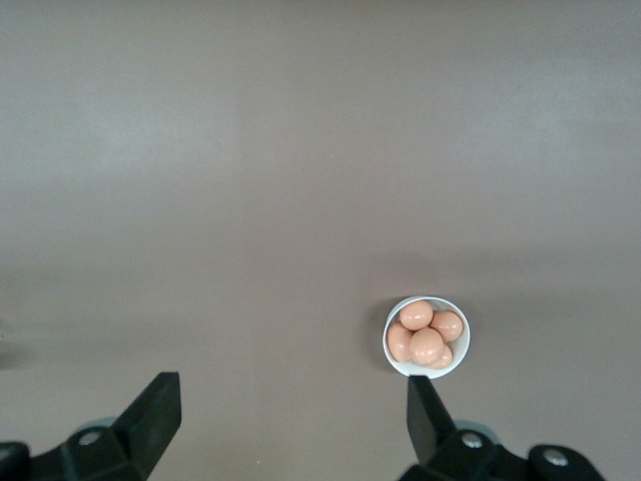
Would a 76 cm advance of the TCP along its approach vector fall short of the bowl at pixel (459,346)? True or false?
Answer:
false
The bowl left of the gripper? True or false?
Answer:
false
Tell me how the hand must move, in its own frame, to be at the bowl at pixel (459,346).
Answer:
19.8 cm to the right; 12.2 cm down; 34.6 cm forward
